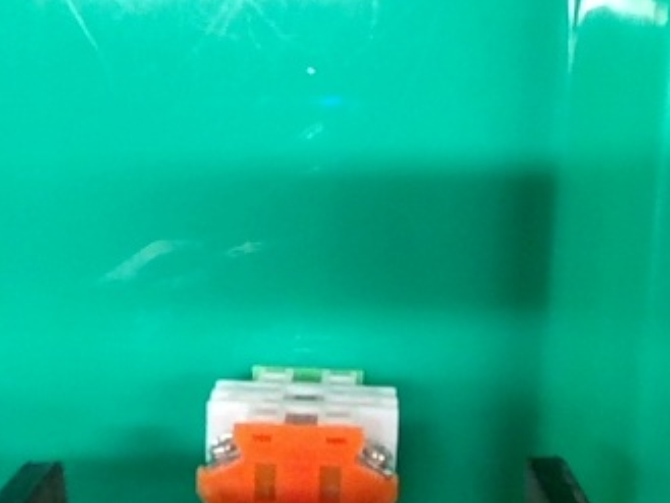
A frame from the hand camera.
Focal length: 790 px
Does the gap between the lens and the green tray at pixel x=202, y=125 exceed 400 millimetres?
Nope.
Does the gap between the lens and the spot at x=442, y=192 exceed 100 millimetres?
Yep.
Does the gap between the lens and the spot at x=306, y=400 exceed 300 millimetres?
Nope.
Does the gap between the lens and the spot at x=591, y=347 exceed 400 millimetres?
Nope.
Does the gap between the lens and the spot at x=332, y=253 exceed 100 millimetres?
Yep.
Does the gap between the lens and the spot at x=216, y=163 exceed 200 millimetres?
Nope.
Camera-to-spot at x=188, y=453 range (millimetres)?
179 millimetres.
